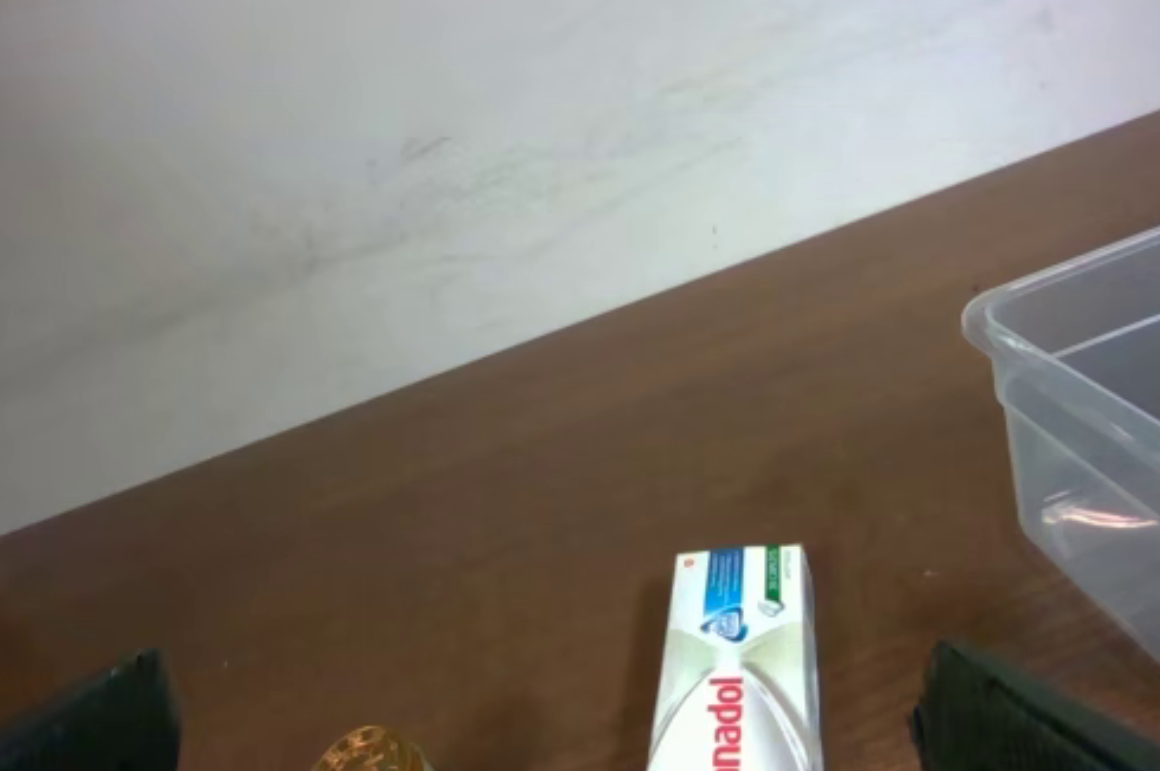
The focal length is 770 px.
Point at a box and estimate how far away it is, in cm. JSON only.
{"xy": [732, 765], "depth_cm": 23.3}
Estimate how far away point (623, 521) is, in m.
0.394
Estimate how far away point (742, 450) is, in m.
0.409
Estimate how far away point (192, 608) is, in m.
0.464
